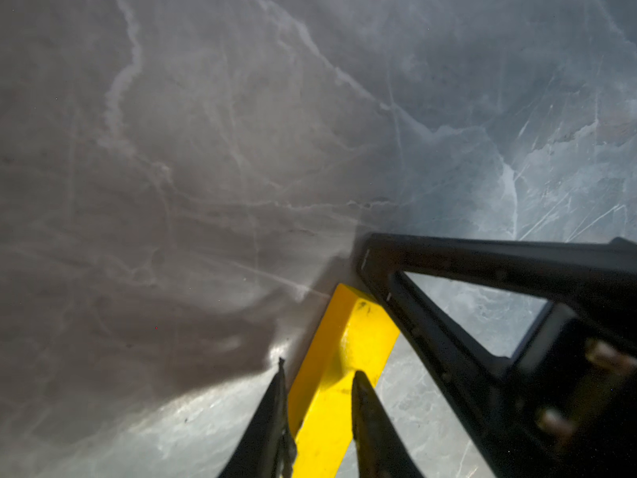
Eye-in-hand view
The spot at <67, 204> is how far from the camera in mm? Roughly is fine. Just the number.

68

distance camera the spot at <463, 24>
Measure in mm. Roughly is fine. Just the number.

111

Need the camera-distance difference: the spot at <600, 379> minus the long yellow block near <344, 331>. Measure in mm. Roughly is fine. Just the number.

-40

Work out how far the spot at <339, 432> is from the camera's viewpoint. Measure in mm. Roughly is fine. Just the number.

109

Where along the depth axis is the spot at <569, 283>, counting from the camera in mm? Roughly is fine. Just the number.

61

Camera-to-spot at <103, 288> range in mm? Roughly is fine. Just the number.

75

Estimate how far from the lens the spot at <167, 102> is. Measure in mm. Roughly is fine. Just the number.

72

